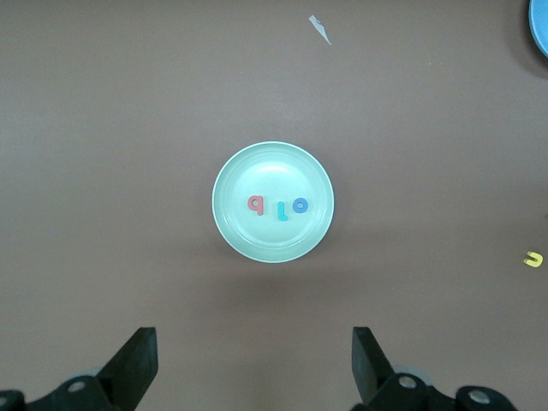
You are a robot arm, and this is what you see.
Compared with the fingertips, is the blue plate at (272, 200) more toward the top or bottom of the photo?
top
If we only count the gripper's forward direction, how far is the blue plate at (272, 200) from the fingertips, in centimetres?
39.5 centimetres
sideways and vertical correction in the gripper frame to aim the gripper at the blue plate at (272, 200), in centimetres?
right: 0.3 centimetres; up: 4.2 centimetres
